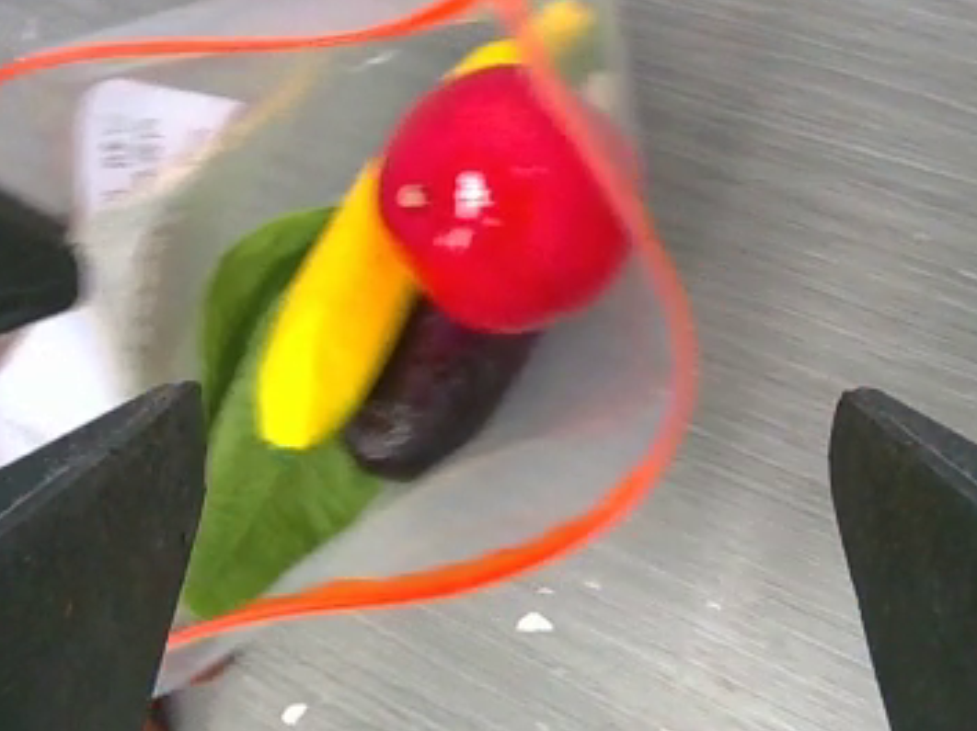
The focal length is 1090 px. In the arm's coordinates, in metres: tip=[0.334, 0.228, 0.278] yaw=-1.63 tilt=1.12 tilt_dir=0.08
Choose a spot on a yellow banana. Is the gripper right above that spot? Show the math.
Yellow banana: at (351, 296)
Going straight down, the gripper lands at: (726, 486)
Offset right in the picture ≈ -0.097 m
Offset up in the picture ≈ 0.053 m
Picture right, in the arm's axes = (cos(yaw), sin(yaw)) = (cos(-1.63), sin(-1.63)) = (-0.059, -0.998)
Picture up, in the arm's axes = (-sin(yaw), cos(yaw)) = (0.998, -0.059)
Move = offset right × picture right + offset up × picture up = -0.097 × (-0.059, -0.998) + 0.053 × (0.998, -0.059) = (0.059, 0.094) m
Goal = tip + move = (0.334, 0.228) + (0.059, 0.094) = (0.393, 0.322) m
Distance to move = √(0.059² + 0.094²) = 0.111 m
Lined up (within 0.02 m)? 0.111 ≥ 0.02, so no
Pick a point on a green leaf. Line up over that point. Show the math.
Green leaf: at (327, 489)
Going straight down, the gripper lands at: (726, 486)
Offset right in the picture ≈ -0.117 m
Offset up in the picture ≈ -0.002 m
Picture right, in the arm's axes = (cos(yaw), sin(yaw)) = (cos(-1.63), sin(-1.63)) = (-0.059, -0.998)
Picture up, in the arm's axes = (-sin(yaw), cos(yaw)) = (0.998, -0.059)
Move = offset right × picture right + offset up × picture up = -0.117 × (-0.059, -0.998) + (-0.002) × (0.998, -0.059) = (0.005, 0.117) m
Goal = tip + move = (0.334, 0.228) + (0.005, 0.117) = (0.339, 0.345) m
Distance to move = √(0.005² + 0.117²) = 0.117 m
Lined up before the move (within 0.02 m)? 0.117 ≥ 0.02, so no
